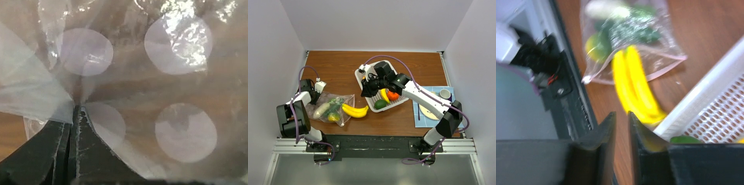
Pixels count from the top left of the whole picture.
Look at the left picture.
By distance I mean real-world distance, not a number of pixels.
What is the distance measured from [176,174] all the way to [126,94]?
0.048 meters

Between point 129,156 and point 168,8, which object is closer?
point 168,8

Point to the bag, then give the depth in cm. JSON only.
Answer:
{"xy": [174, 9], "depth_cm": 12.1}

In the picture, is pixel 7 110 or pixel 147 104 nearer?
pixel 147 104

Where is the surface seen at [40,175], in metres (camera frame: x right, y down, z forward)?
(-0.019, 0.019, 0.071)

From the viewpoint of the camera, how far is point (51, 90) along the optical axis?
150 millimetres

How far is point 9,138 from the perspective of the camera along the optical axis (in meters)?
0.178

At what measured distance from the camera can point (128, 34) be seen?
0.422 feet

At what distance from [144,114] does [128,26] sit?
0.043 meters

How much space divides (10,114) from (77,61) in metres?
0.057

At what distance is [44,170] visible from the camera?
0.076 metres

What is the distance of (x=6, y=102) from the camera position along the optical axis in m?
0.163

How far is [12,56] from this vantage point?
14.6 cm

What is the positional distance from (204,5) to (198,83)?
3.3 centimetres

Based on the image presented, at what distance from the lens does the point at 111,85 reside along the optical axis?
142 mm

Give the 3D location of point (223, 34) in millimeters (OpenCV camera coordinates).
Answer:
(38, -23, 122)

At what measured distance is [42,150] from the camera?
3.56 inches

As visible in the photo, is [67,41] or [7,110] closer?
[67,41]
